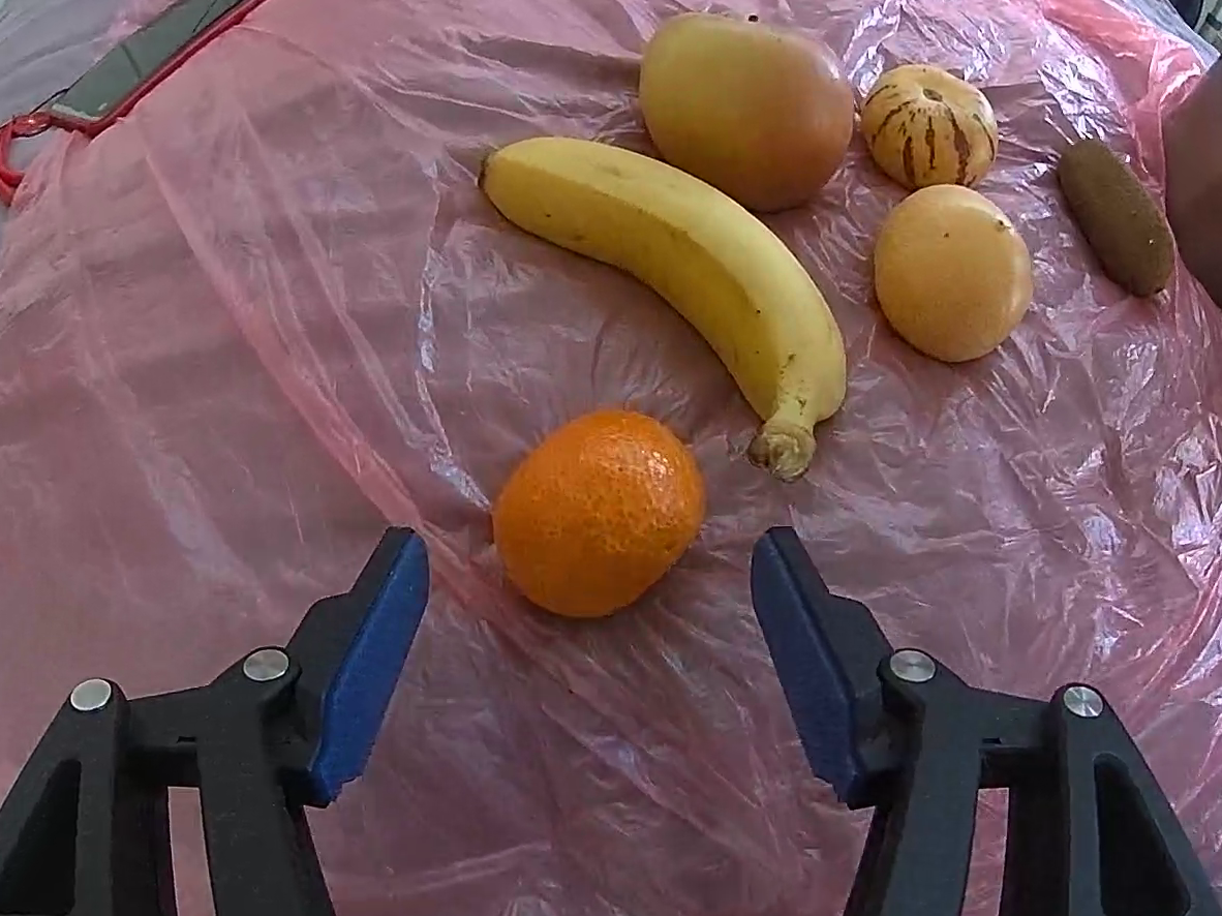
Seen from the camera, in which direction would pushing the pale round fruit at x=952, y=273 sideways first bring it nearer to the banana: right or left? Return JSON.
Answer: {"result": "left"}
If a box is put right beside the pale round fruit at x=952, y=273 on its right-hand side in the picture, is it horizontally closer to the banana than the pale round fruit at x=952, y=273 is? Return JSON.
Answer: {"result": "no"}
Drawing a vertical line through the striped melon, how many of the tangerine at x=601, y=511 and the striped melon lie strictly to its right in the picture: one or none? Return JSON.
Answer: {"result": "none"}
Counting pixel rows from the top of the image, which of the apple or the banana has the lower row index? Return JSON.
Answer: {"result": "the apple"}
Which way would a fan aimed from the striped melon at the tangerine at x=601, y=511 push the air, right or left as seen by the camera? Return JSON.
Answer: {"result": "left"}
